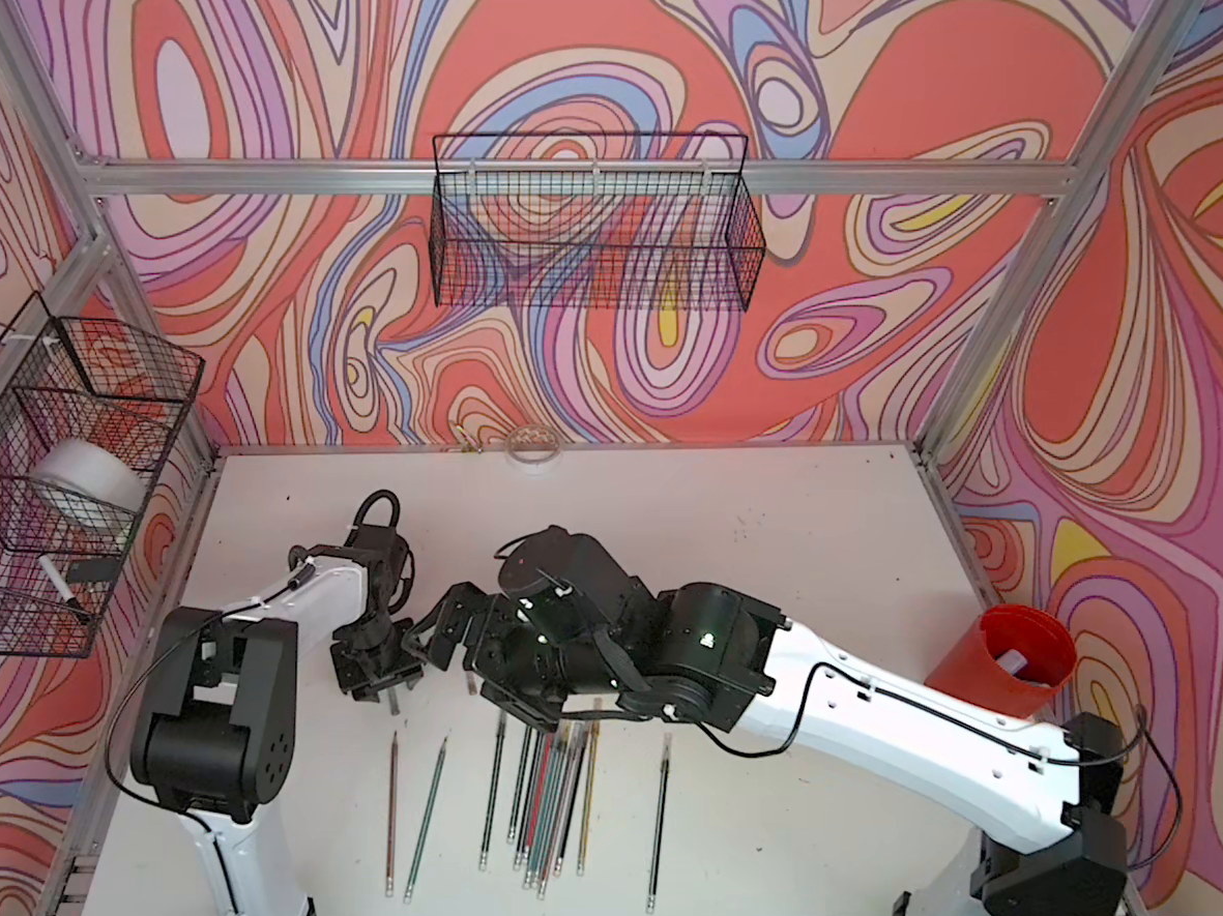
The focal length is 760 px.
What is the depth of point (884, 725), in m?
0.438
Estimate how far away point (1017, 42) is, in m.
0.823
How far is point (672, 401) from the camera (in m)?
1.203
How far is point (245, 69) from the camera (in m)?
0.838
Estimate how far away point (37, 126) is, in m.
0.837
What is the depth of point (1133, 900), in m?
0.856
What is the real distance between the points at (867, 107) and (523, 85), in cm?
39.2
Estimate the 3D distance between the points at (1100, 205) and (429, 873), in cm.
109.3
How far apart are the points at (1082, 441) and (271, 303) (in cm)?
106.0
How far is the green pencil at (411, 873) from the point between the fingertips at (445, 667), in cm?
31.2
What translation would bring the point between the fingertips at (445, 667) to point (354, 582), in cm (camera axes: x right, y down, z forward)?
-8.9, -7.0, 4.5
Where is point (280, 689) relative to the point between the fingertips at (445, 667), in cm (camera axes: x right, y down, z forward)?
-9.9, -0.9, -13.1
